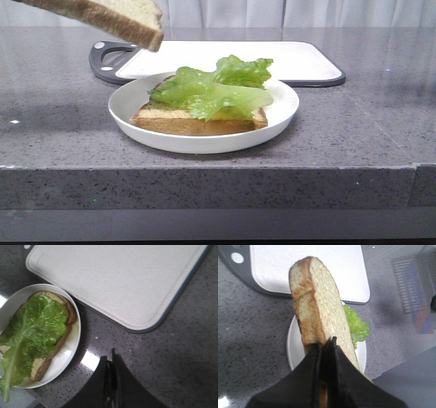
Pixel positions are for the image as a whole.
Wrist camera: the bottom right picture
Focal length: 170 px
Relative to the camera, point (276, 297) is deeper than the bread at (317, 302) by 145 millimeters.
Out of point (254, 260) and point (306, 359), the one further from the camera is point (254, 260).
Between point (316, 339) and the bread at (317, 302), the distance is 26 millimeters.
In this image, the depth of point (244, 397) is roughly 205 millimeters.
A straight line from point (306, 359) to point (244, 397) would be 157 millimeters long.
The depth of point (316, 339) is 118 millimeters.
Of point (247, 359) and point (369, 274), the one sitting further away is point (369, 274).
